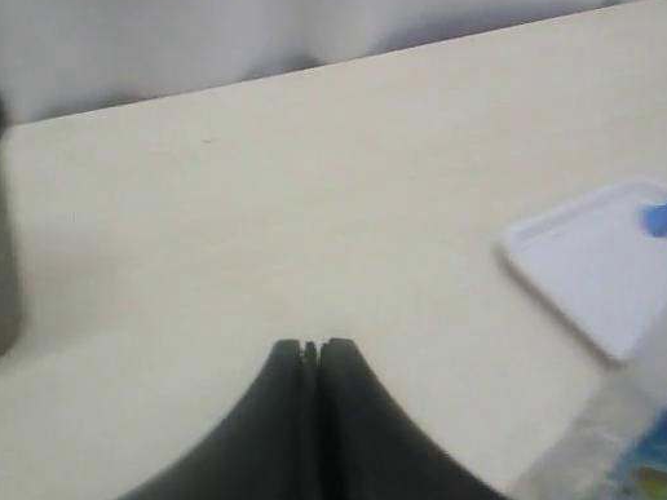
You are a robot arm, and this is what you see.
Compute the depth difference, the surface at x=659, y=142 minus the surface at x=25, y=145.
Roughly 161 millimeters
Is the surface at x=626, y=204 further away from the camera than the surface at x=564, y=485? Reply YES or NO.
YES
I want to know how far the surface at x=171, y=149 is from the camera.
Roughly 452 millimeters
